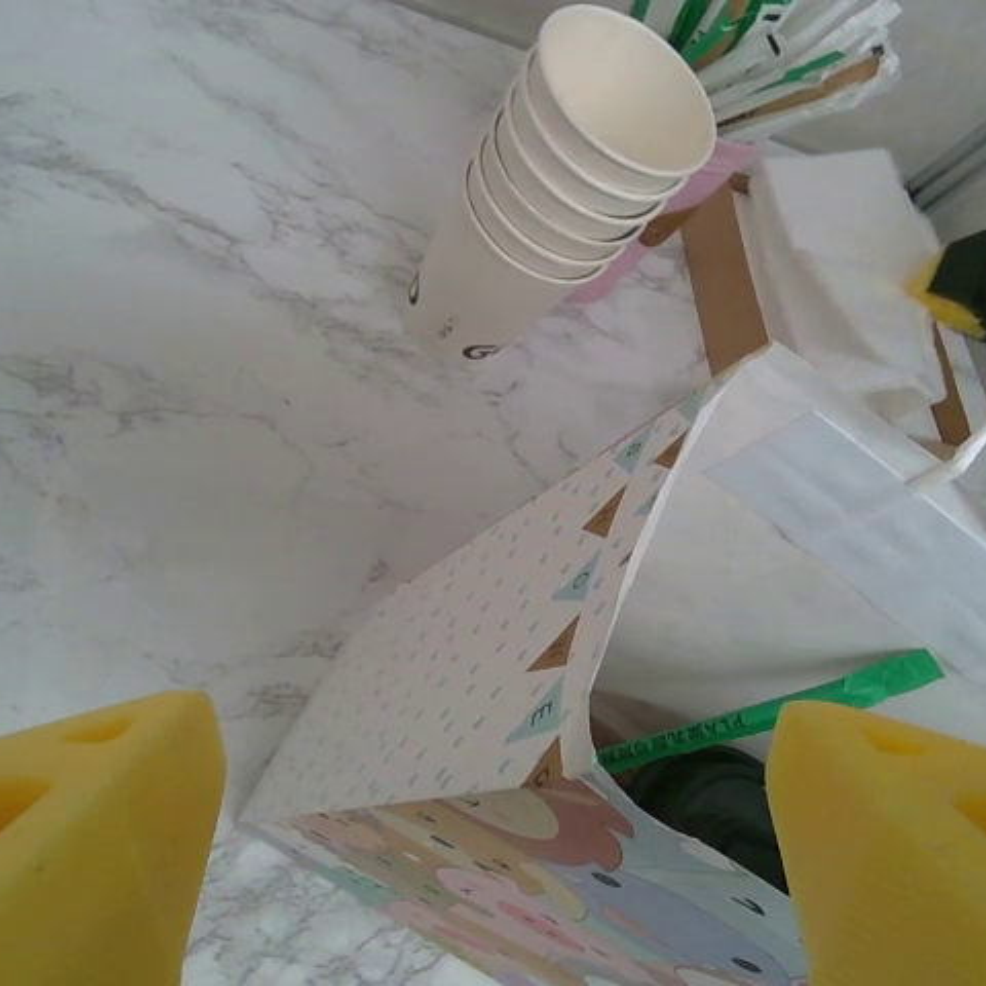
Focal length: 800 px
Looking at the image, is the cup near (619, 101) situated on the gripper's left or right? right
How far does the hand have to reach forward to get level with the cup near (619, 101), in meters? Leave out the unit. 0.322
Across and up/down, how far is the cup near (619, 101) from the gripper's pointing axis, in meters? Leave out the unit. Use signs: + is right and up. [0.050, 0.051]
